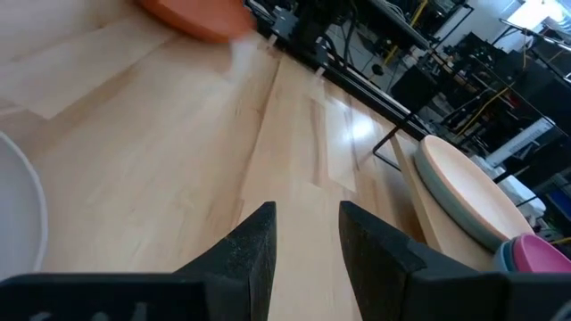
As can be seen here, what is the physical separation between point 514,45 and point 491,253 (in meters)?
5.064

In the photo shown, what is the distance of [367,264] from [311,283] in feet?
0.507

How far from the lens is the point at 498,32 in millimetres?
4253

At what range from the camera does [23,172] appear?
5.73 inches

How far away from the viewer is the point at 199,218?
20.3cm

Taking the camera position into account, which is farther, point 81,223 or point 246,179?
point 246,179

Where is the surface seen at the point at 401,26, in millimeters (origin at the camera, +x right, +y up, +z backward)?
(398, 464, -979)

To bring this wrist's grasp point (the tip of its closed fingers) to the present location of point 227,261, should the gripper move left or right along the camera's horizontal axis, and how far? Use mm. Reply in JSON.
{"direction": "left", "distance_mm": 23}

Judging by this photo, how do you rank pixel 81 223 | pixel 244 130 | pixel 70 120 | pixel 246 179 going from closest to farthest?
1. pixel 81 223
2. pixel 70 120
3. pixel 246 179
4. pixel 244 130

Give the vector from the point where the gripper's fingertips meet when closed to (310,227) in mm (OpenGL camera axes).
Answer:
(13, -40, -152)

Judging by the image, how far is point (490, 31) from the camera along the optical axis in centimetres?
428.7

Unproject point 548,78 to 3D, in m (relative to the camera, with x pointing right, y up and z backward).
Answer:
(3.123, 1.003, -3.404)

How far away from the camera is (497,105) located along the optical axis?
12.365 feet

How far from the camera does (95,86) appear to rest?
231 mm

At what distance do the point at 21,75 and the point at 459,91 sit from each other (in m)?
4.748

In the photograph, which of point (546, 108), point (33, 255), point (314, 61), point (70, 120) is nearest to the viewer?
point (33, 255)

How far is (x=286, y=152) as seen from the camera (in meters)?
0.322

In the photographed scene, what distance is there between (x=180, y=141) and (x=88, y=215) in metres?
0.095

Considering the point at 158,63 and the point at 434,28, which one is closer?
the point at 158,63

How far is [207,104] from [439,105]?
4.587 meters

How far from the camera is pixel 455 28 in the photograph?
14.598ft

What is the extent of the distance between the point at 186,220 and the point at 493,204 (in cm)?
37.9

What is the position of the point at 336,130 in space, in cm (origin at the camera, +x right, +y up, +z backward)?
(7.8, 4.8, -43.4)

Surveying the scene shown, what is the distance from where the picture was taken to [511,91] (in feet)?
11.906

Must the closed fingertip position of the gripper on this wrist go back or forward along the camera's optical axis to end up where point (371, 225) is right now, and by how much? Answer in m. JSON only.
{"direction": "back", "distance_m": 0.026}

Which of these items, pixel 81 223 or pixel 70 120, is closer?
pixel 81 223

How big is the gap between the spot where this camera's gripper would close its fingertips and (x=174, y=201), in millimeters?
127
